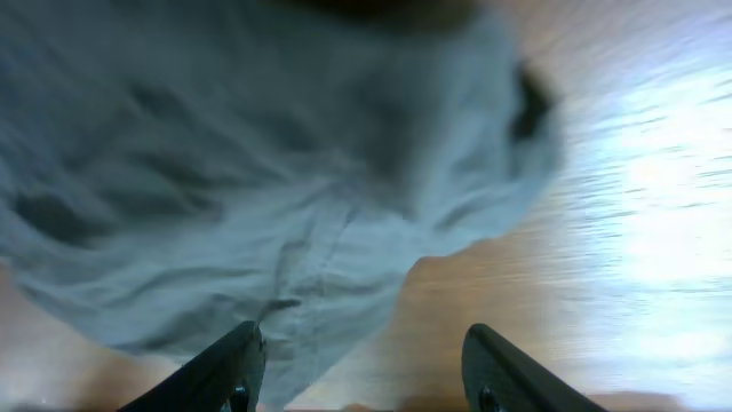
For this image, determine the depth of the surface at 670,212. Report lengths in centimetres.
I'd estimate 14.6 cm.

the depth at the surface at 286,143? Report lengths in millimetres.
About 155 mm.

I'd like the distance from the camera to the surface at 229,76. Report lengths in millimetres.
Around 145 mm.

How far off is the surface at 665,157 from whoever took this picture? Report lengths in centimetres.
Approximately 13.5 cm.

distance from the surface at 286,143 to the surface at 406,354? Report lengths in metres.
Just about 0.153 m.

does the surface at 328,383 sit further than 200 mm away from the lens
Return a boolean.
True

